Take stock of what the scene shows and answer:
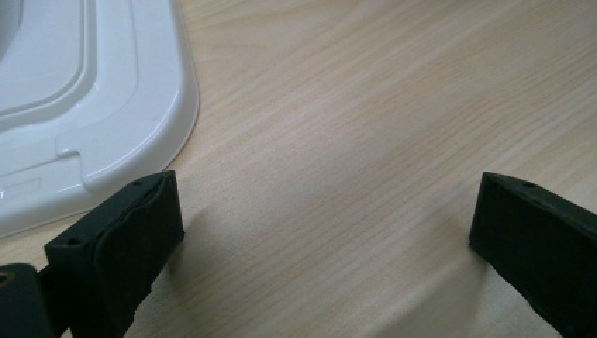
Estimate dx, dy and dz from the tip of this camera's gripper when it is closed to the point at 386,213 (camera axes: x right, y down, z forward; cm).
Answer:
(2.0, 0.7, -1.1)

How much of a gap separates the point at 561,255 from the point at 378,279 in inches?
1.82

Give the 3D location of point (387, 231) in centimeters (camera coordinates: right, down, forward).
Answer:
(2.9, 2.0, 10.0)

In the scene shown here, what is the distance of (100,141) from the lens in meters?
0.099

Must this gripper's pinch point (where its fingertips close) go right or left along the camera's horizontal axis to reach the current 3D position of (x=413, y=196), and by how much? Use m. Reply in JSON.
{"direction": "right", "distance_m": 0.030}

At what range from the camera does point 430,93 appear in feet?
0.406

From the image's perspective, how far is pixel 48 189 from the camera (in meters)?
0.094

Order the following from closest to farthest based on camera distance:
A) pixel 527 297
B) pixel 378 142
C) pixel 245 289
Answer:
pixel 527 297 → pixel 245 289 → pixel 378 142

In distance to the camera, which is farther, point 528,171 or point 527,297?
point 528,171

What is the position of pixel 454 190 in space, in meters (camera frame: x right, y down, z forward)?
(0.054, 0.007, 0.106)

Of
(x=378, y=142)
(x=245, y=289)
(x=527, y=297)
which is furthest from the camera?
(x=378, y=142)

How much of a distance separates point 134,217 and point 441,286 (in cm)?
8.7

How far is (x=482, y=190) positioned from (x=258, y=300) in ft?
0.229

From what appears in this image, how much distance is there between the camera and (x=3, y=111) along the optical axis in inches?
4.20

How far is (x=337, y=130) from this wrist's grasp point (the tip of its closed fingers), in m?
0.023

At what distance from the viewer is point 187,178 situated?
0.354ft

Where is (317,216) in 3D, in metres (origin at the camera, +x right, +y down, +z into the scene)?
(0.006, 0.016, 0.102)

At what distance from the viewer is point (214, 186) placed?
0.107 metres

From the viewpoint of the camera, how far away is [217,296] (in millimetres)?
91

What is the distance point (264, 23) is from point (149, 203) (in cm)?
10.7

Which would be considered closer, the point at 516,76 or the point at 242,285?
the point at 242,285

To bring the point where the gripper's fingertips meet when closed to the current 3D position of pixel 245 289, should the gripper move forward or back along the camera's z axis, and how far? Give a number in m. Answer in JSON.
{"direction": "back", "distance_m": 0.021}

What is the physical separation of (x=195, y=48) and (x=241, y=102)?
0.038 metres

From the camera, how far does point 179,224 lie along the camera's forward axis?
0.086m

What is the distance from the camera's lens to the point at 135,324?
0.288 ft

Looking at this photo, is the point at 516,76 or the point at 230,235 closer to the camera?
the point at 230,235
